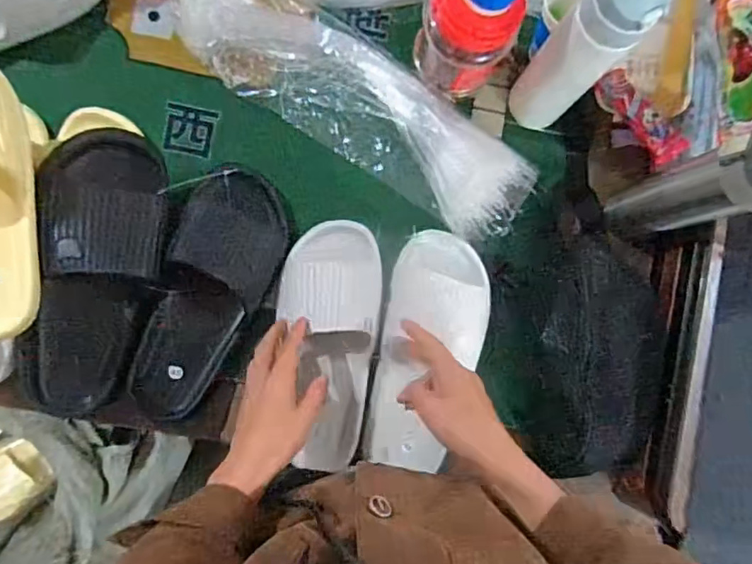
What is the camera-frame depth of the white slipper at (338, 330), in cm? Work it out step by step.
Opposite edges: (338, 219), (310, 470)
Actual span across the view ≈ 26.7 cm
Apparent span = √((338 − 310)² + (470 − 219)²) = 253 px
Focal length ≈ 550 px
Distance from the camera = focal length × actual span / apparent span = 550 × 26.7 / 253 = 58.0 cm
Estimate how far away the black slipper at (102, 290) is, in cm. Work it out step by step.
Opposite edges: (109, 127), (76, 417)
Actual span across the view ≈ 28.2 cm
Apparent span = √((109 − 76)² + (417 − 127)²) = 292 px
Distance from the camera = focal length × actual span / apparent span = 550 × 28.2 / 292 = 53.1 cm
